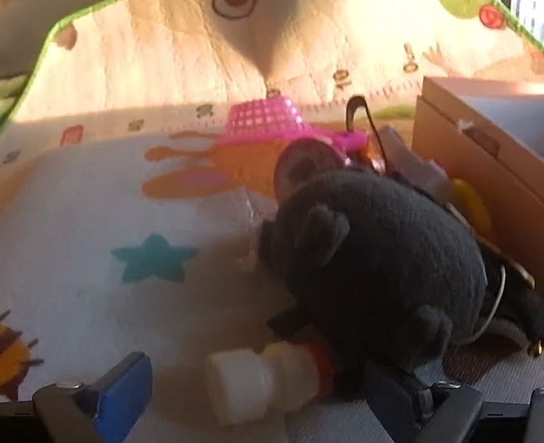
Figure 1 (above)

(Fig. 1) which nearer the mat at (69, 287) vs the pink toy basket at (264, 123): The mat
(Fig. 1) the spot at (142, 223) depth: 268 mm
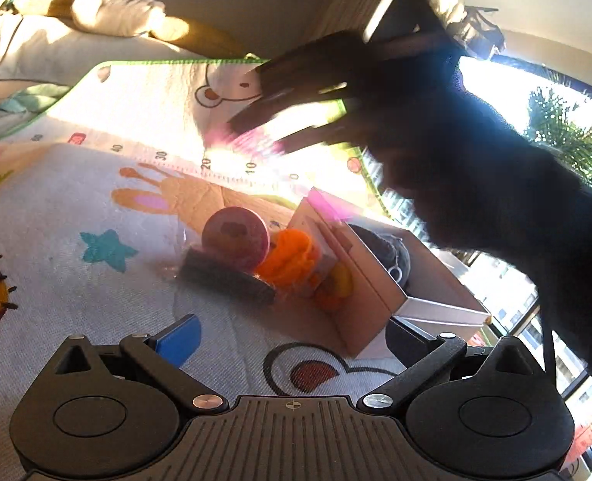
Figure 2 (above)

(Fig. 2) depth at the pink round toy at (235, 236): 222 mm
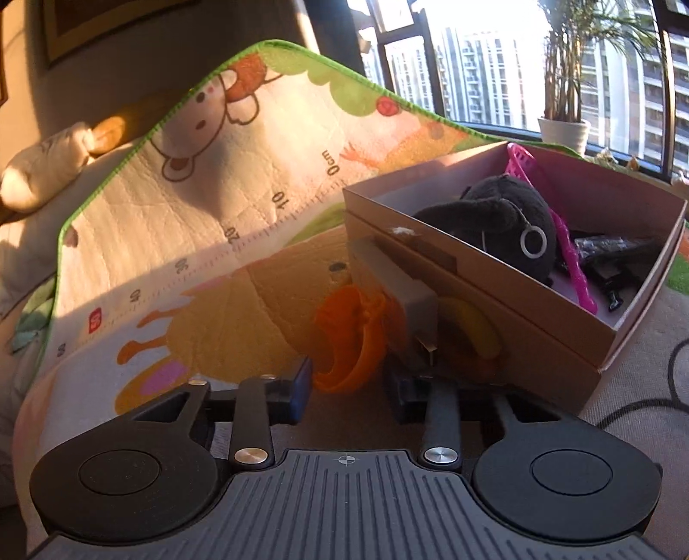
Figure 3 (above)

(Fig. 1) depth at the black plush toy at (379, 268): 148 mm
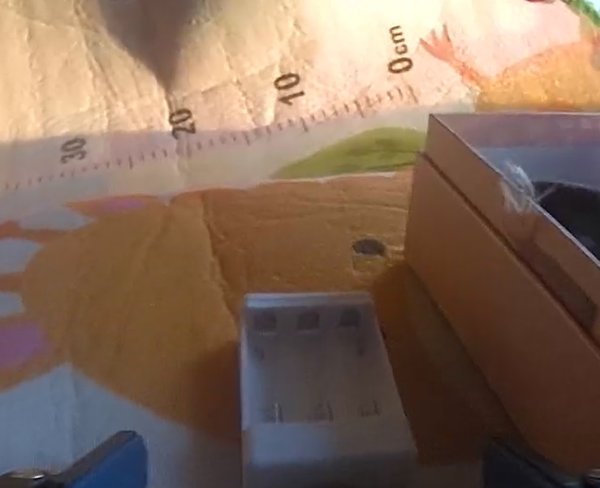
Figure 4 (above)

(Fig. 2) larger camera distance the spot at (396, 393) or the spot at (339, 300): The spot at (339, 300)
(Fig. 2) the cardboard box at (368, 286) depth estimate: 222 mm
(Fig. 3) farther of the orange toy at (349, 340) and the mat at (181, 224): The mat
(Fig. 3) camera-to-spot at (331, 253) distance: 288 mm
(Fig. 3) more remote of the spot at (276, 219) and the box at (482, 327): The spot at (276, 219)
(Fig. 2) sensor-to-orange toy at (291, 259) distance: 242 mm
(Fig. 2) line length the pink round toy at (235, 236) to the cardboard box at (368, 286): 112 mm
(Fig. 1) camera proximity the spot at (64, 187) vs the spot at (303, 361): The spot at (303, 361)
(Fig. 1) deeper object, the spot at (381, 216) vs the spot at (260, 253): The spot at (260, 253)
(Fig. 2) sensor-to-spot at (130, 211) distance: 221 mm
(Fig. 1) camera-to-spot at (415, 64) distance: 611 mm
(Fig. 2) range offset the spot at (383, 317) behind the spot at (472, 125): 86 mm
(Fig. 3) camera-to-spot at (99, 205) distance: 479 mm
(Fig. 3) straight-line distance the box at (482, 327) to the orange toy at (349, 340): 67 mm
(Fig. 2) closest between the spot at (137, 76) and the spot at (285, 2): The spot at (137, 76)
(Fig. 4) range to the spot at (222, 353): 209 mm
